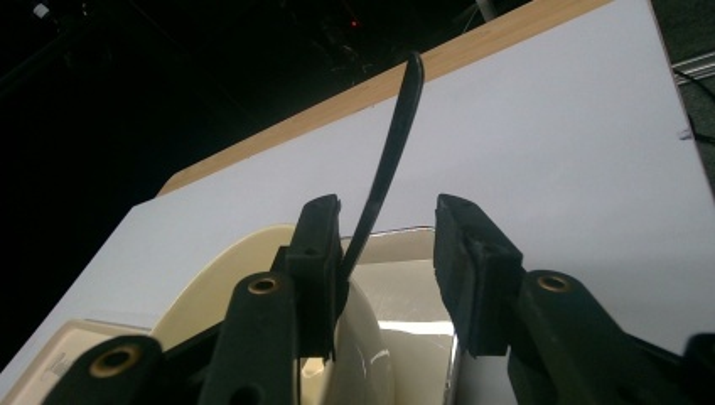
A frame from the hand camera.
Q: In this image, which is closer: pixel [309, 139] or pixel [693, 76]?
A: Pixel [309, 139] is closer to the camera.
Q: For this image, determine the depth of pixel [400, 169]. (Unit: centimetres)
A: Roughly 25.5 centimetres from the viewpoint.
Q: Between pixel [247, 70] and pixel [59, 334], what's closest to the camera?
A: Pixel [59, 334] is nearer.
Q: From the camera's point of view, is pixel [120, 218] or pixel [301, 255] farther away?
A: Farther: pixel [120, 218]
Q: Distance of pixel [301, 255] relative to pixel [247, 70]? (Unit: centimetres)
A: My estimate is 157.7 centimetres.
